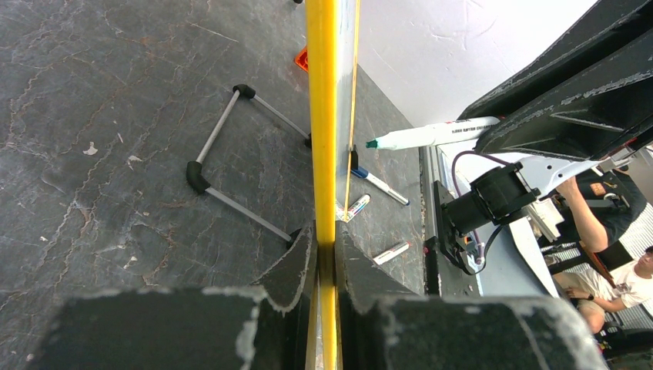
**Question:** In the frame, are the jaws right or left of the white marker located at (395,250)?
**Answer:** Left.

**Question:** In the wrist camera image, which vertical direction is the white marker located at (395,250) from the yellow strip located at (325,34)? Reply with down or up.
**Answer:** Down.

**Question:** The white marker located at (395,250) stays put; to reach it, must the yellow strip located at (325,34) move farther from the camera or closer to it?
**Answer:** Farther.

